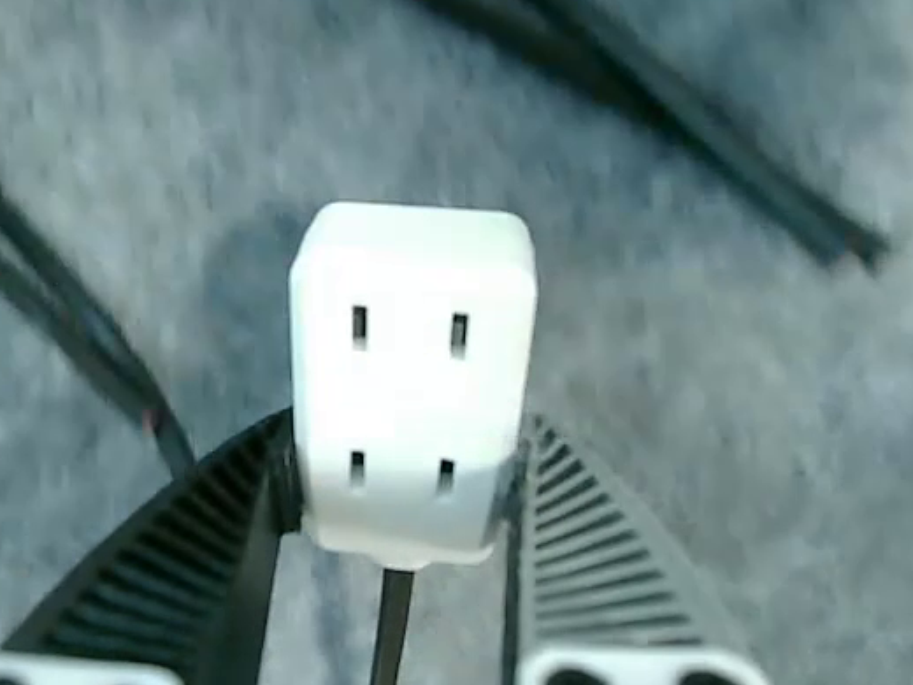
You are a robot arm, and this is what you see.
Input: From this vantage point, how far off is the white socket block near [411, 299]?
A. 10.6cm
B. 46.0cm
C. 5.1cm
D. 22.1cm
Output: A. 10.6cm
Input: So how long's the white socket block near [411, 299]?
A. 3.1cm
B. 5.8cm
Output: B. 5.8cm
Input: Is the white socket block near [411, 299] small enough across to fit a 1cm opening?
A. Yes
B. No
Output: B. No
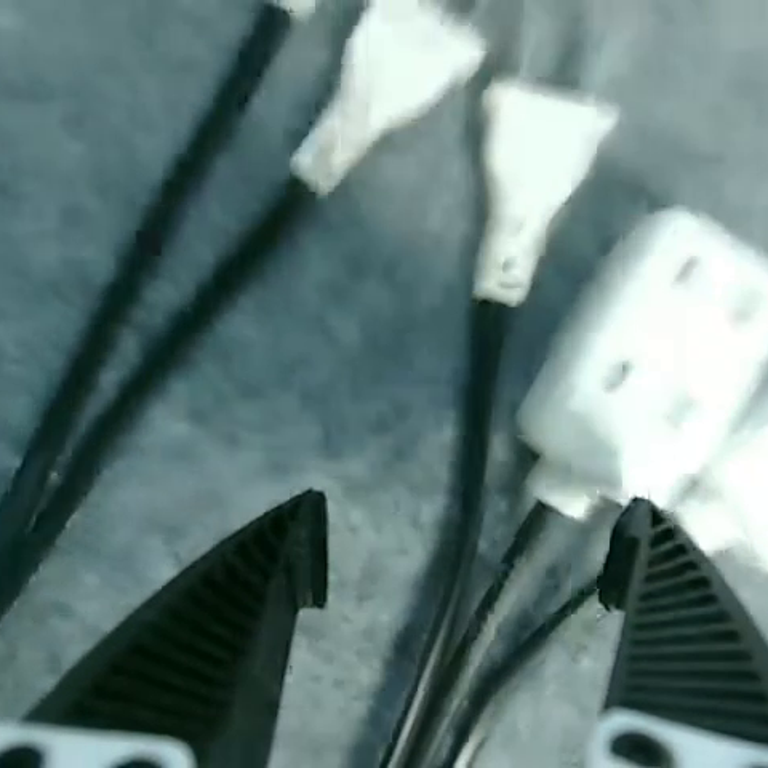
Input: From this vantage point, how far off is the white outlet socket near [688, 316]?
A. 12.1cm
B. 22.9cm
C. 6.4cm
Output: A. 12.1cm
Input: So how long's the white outlet socket near [688, 316]?
A. 2.6cm
B. 4.9cm
C. 9.1cm
Output: B. 4.9cm
Input: Is the white outlet socket near [688, 316] small enough across to fit a 6cm opening?
A. Yes
B. No
Output: A. Yes
